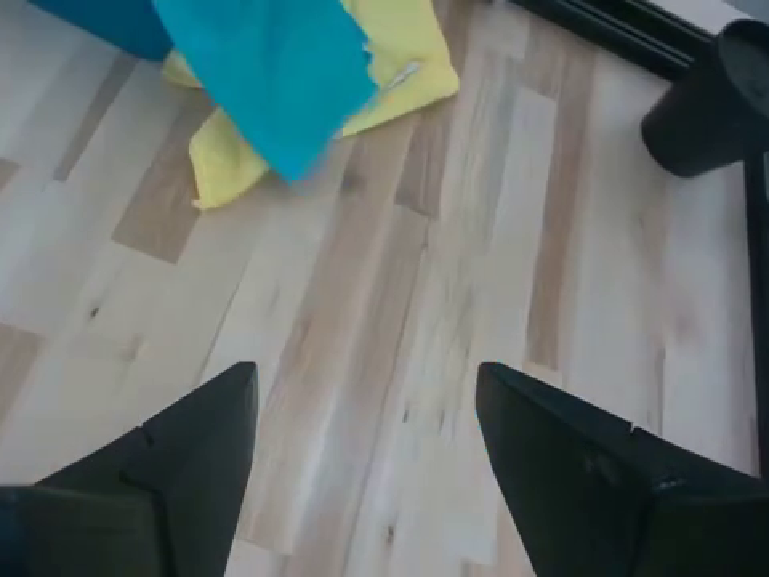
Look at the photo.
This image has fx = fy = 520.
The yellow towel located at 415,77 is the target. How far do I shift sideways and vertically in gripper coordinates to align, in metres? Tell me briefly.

You'd move 0.07 m to the right and 0.07 m up.

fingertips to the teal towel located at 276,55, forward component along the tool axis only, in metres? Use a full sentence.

Counting only the direction the gripper points, the teal towel located at 276,55 is ahead of the jaw tips by 0.30 m.

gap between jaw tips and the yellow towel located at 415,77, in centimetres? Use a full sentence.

Measured from the fingertips, the yellow towel located at 415,77 is 41 cm away.

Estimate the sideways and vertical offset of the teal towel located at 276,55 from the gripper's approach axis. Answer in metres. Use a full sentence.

It's 0.04 m to the left and 0.08 m up in the gripper's frame.

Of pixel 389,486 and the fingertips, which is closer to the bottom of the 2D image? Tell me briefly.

Pixel 389,486 is nearer the bottom of the 2D image than the fingertips.

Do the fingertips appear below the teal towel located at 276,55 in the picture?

Yes.

